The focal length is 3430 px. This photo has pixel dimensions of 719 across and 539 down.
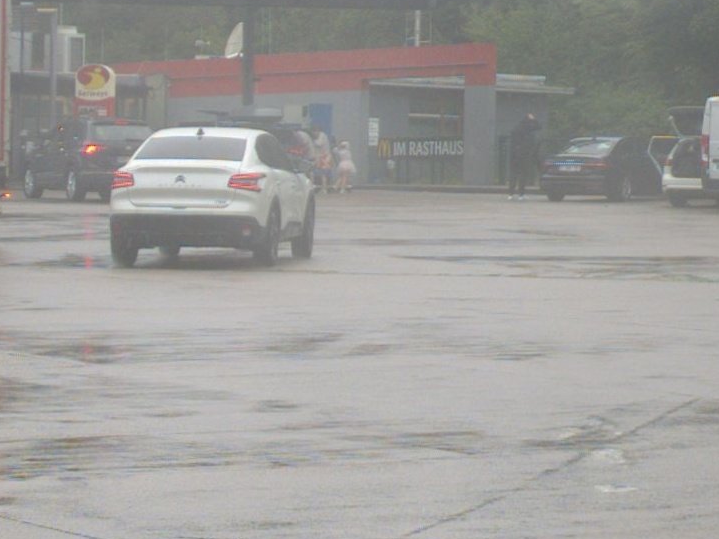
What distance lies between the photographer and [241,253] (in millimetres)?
36089

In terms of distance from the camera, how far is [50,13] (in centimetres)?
4283

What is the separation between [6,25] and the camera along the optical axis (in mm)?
42698

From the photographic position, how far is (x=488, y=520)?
42.2 feet

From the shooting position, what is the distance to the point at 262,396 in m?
36.1

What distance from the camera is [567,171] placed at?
71911mm

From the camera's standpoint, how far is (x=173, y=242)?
36220 mm

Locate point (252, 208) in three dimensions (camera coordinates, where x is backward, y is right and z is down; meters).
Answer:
(-36.03, -1.13, -0.64)

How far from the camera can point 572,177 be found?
7190cm

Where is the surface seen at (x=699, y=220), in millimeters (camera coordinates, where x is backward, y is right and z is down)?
(-67508, 6708, -952)

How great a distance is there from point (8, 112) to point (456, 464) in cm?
2820

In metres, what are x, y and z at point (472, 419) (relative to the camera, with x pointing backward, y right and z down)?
(-17.61, 0.58, 0.76)

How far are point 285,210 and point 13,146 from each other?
7.56 m

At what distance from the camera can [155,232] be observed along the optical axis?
36148 mm
